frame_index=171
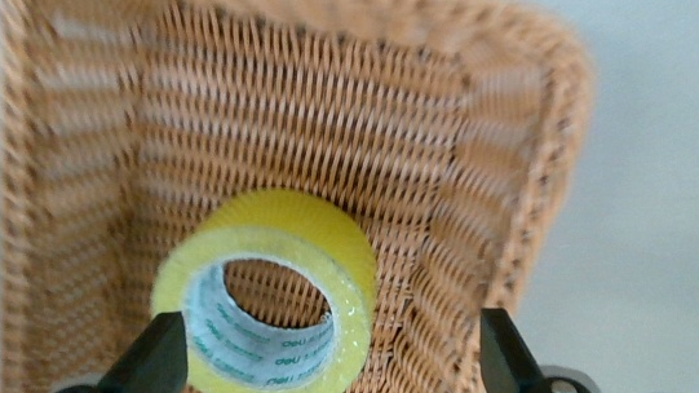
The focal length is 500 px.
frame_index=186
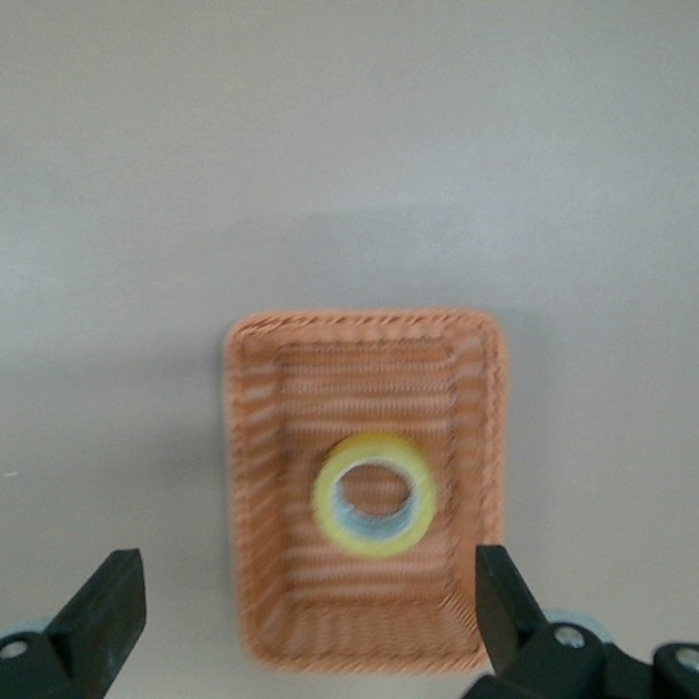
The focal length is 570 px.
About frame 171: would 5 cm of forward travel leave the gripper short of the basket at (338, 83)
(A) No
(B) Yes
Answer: (B) Yes
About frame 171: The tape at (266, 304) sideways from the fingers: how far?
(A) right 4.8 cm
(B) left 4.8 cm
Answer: (B) left 4.8 cm
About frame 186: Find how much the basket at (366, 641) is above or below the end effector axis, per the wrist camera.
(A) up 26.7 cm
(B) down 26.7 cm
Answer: (B) down 26.7 cm
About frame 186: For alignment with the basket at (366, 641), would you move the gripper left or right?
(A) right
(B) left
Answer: (A) right
